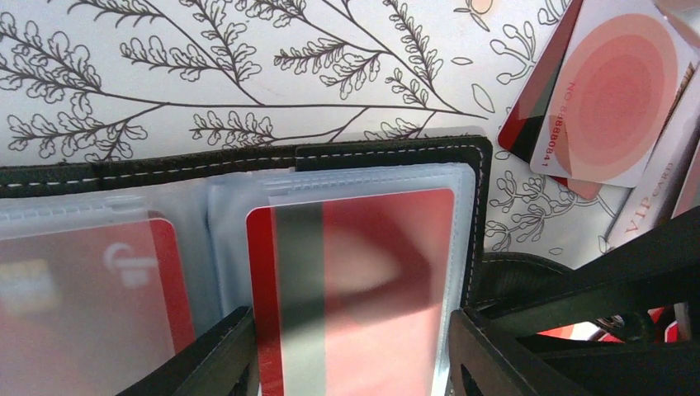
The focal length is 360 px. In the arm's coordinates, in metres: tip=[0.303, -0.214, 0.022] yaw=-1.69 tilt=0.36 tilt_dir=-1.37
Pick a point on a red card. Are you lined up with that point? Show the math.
Red card: at (96, 321)
Where the gripper would land: (354, 319)
Offset right in the picture ≈ -0.060 m
Offset up in the picture ≈ 0.011 m
Picture right, in the arm's axes = (cos(yaw), sin(yaw)) = (cos(-1.69), sin(-1.69)) = (-0.119, -0.993)
Picture up, in the arm's axes = (-sin(yaw), cos(yaw)) = (0.993, -0.119)
Move = offset right * picture right + offset up * picture up = -0.060 * (-0.119, -0.993) + 0.011 * (0.993, -0.119) = (0.018, 0.058) m
Goal = tip + move = (0.303, -0.214) + (0.018, 0.058) = (0.321, -0.156) m
Length of the move = sqrt(0.018^2 + 0.058^2) = 0.061 m
Lined up (within 0.02 m)? 0.061 >= 0.02, so no
